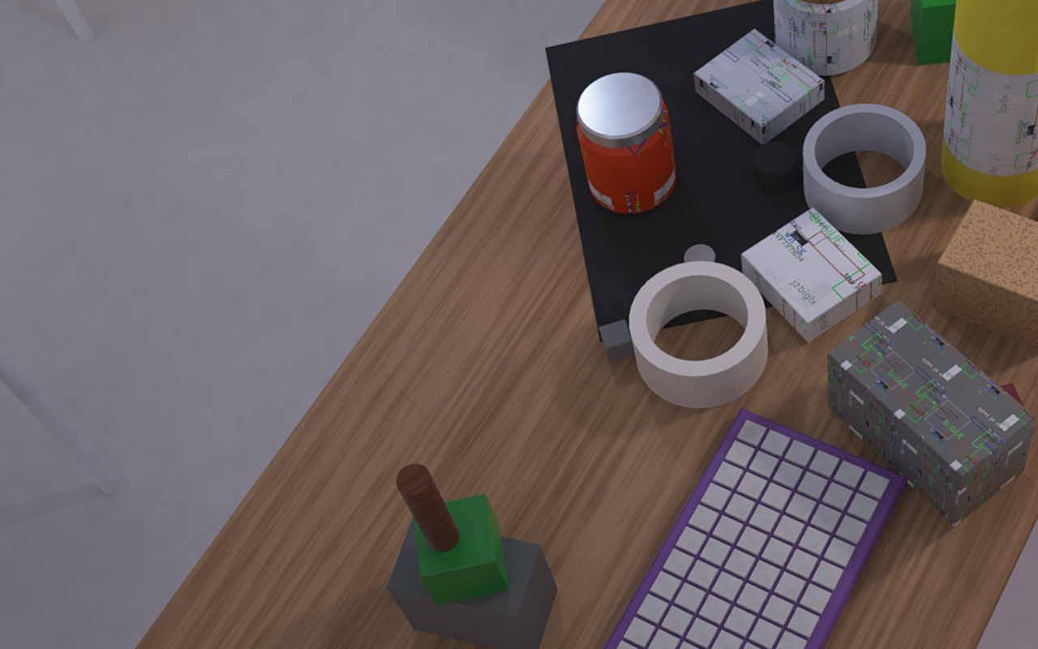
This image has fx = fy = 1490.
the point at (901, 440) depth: 1.02 m
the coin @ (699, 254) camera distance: 1.19 m
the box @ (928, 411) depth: 1.00 m
